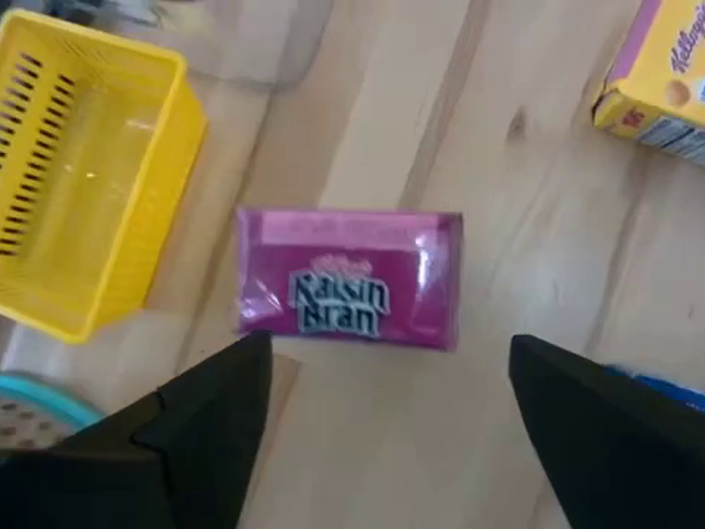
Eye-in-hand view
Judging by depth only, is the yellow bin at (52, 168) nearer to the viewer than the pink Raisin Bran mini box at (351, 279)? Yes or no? no
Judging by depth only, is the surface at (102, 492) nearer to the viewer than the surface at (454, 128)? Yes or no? yes
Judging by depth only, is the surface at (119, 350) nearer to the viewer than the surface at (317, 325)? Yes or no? no
